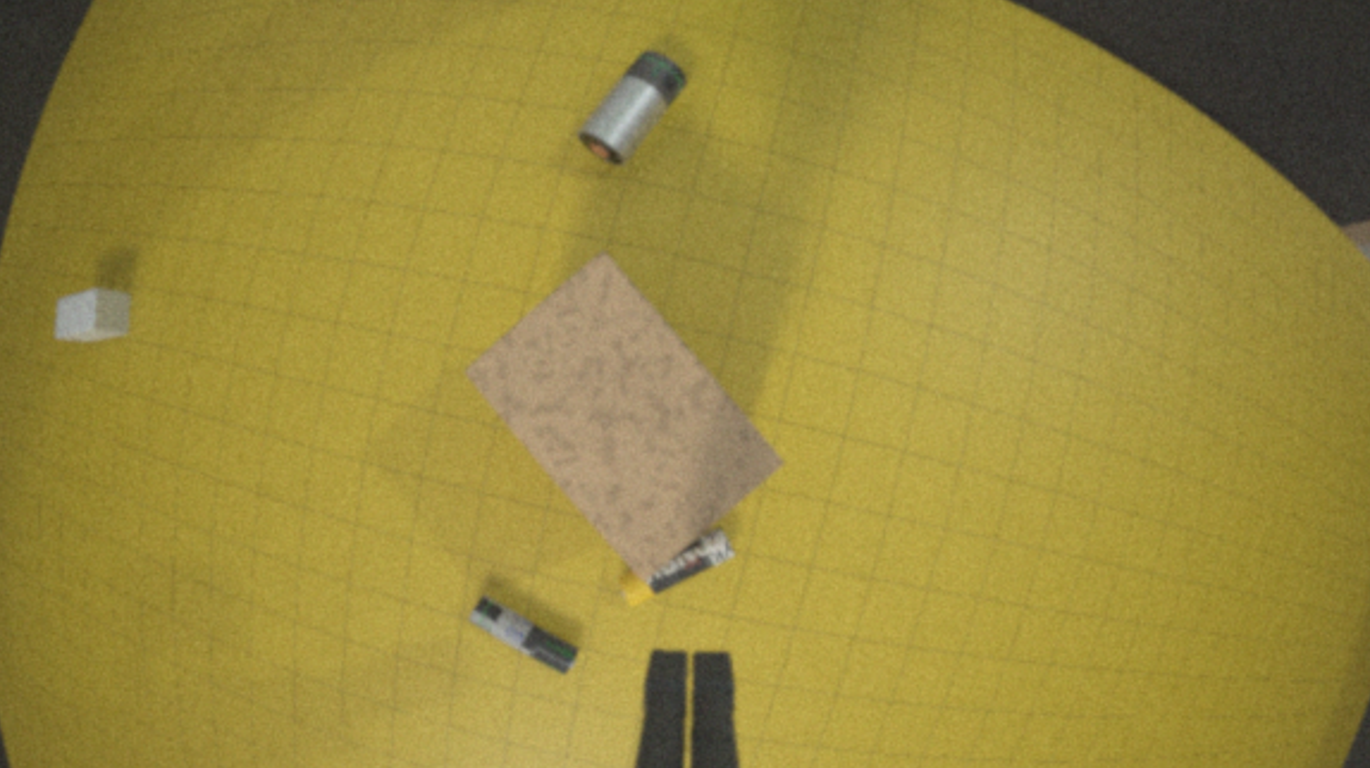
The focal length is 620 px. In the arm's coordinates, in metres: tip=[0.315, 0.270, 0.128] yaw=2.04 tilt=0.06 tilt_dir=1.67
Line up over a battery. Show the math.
Battery: pixel (679, 568)
Where the gripper would land: (677, 579)
Offset right in the picture ≈ 0.000 m
Offset up in the picture ≈ 0.005 m
Picture right, in the arm's axes = (cos(yaw), sin(yaw)) = (cos(2.04), sin(2.04)) = (-0.452, 0.892)
Picture up, in the arm's axes = (-sin(yaw), cos(yaw)) = (-0.892, -0.452)
Move = offset right × picture right + offset up × picture up = 0.000 × (-0.452, 0.892) + 0.005 × (-0.892, -0.452) = (-0.004, -0.002) m
Goal = tip + move = (0.315, 0.270) + (-0.004, -0.002) = (0.311, 0.268) m
Length of the move = √((-0.004)² + (-0.002)²) = 0.004 m
Lined up before moving (within 0.02 m)? 0.004 < 0.02, so yes
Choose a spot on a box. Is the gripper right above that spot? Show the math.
Box: pixel (624, 416)
Where the gripper would land: (677, 579)
Offset right in the picture ≈ -0.019 m
Offset up in the picture ≈ 0.069 m
Picture right, in the arm's axes = (cos(yaw), sin(yaw)) = (cos(2.04), sin(2.04)) = (-0.452, 0.892)
Picture up, in the arm's axes = (-sin(yaw), cos(yaw)) = (-0.892, -0.452)
Move = offset right × picture right + offset up × picture up = -0.019 × (-0.452, 0.892) + 0.069 × (-0.892, -0.452) = (-0.053, -0.048) m
Goal = tip + move = (0.315, 0.270) + (-0.053, -0.048) = (0.262, 0.222) m
Length of the move = √((-0.053)² + (-0.048)²) = 0.072 m
Lined up (within 0.02 m)? 0.072 ≥ 0.02, so no
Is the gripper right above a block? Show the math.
Block: pixel (94, 316)
Where the gripper would land: (677, 579)
Offset right in the picture ≈ -0.322 m
Offset up in the picture ≈ 0.124 m
Picture right, in the arm's axes = (cos(yaw), sin(yaw)) = (cos(2.04), sin(2.04)) = (-0.452, 0.892)
Picture up, in the arm's axes = (-sin(yaw), cos(yaw)) = (-0.892, -0.452)
Move = offset right × picture right + offset up × picture up = -0.322 × (-0.452, 0.892) + 0.124 × (-0.892, -0.452) = (0.035, -0.343) m
Goal = tip + move = (0.315, 0.270) + (0.035, -0.343) = (0.350, -0.073) m
Length of the move = √(0.035² + (-0.343)²) = 0.345 m
Lined up (within 0.02 m)? 0.345 ≥ 0.02, so no
